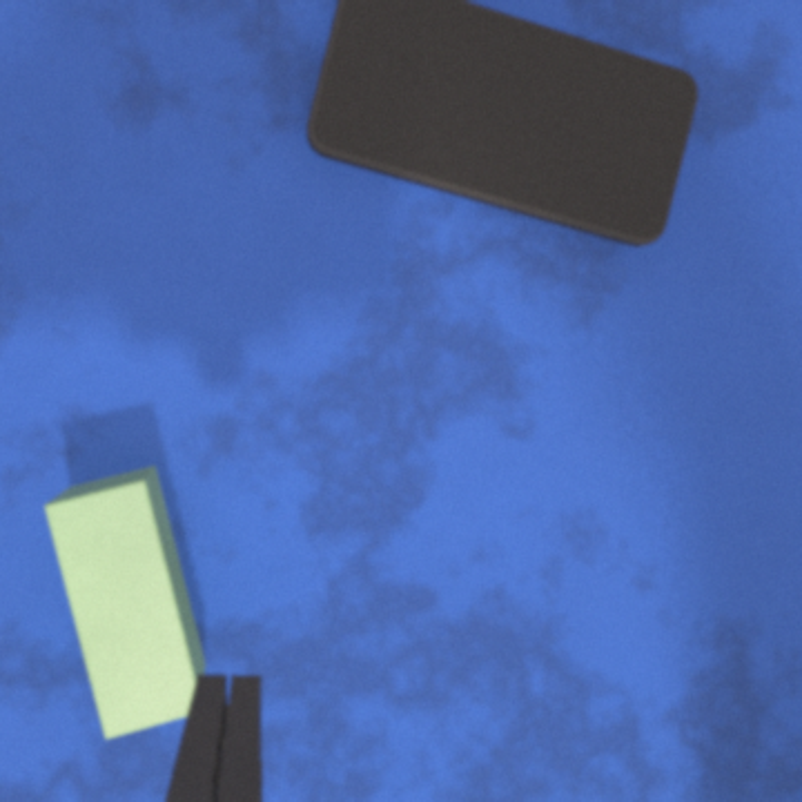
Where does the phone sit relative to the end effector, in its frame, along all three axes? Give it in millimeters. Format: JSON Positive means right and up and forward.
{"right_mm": 97, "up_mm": 135, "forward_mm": 177}
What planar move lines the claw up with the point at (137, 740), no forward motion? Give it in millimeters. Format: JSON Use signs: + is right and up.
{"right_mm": -47, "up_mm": -101}
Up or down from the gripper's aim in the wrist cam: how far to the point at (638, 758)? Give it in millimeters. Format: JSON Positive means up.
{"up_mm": -124}
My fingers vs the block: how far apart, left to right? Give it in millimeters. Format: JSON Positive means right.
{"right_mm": -41}
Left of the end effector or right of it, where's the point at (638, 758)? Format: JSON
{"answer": "right"}
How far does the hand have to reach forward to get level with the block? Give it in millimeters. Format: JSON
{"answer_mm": 85}
